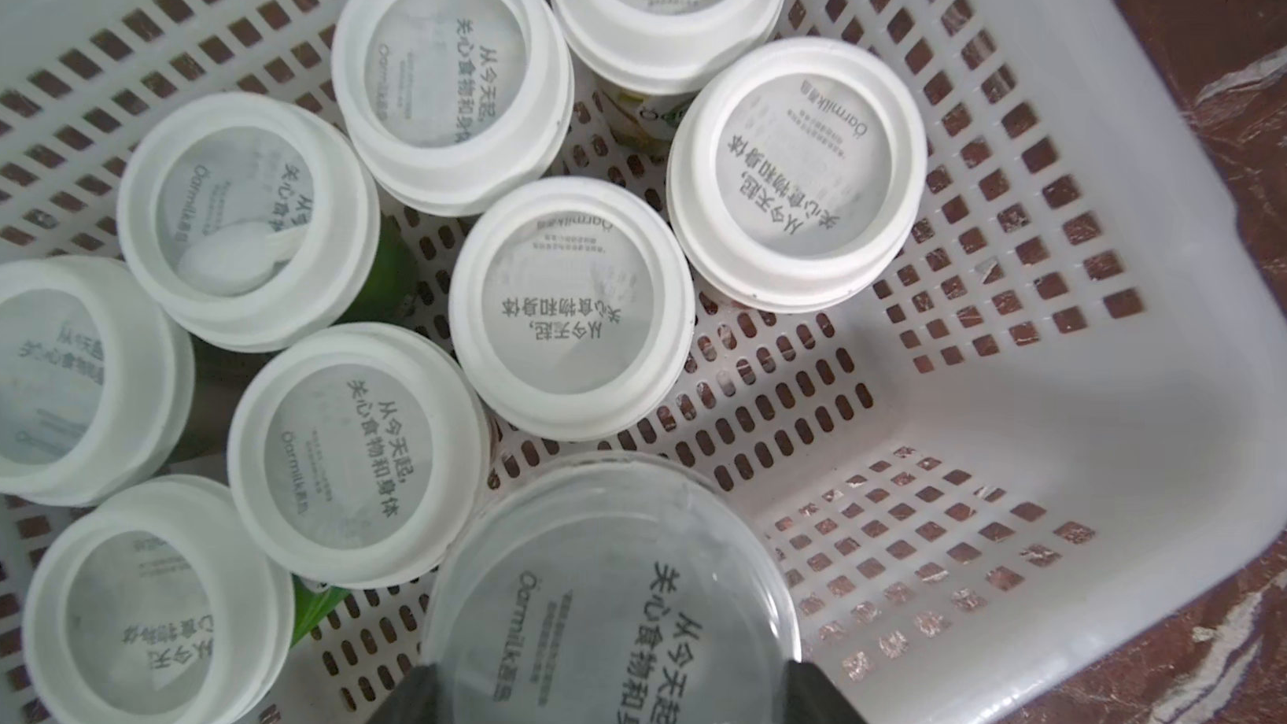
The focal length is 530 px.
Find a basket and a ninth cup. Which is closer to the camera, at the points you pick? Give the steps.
Basket: pixel (1081, 404), depth: about 15.2 cm
Ninth cup: pixel (617, 609), depth: about 9.5 cm
Depths: 9.5 < 15.2
Closer to the camera: ninth cup
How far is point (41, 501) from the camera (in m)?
0.158
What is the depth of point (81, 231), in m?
0.189
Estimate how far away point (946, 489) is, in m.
0.173
